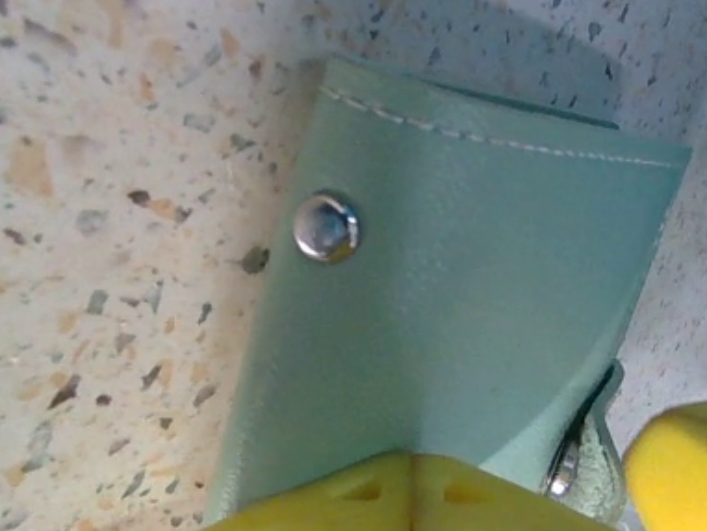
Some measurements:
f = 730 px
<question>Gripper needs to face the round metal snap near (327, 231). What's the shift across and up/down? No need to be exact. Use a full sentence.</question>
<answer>Getting the TCP in line with the round metal snap near (327, 231) takes 1 centimetre to the left and 4 centimetres up.</answer>
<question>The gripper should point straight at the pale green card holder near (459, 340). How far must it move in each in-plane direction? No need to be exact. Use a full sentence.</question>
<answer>Aligning the claw with the pale green card holder near (459, 340) in the tool frame takes 1 centimetre to the right and 2 centimetres up.</answer>
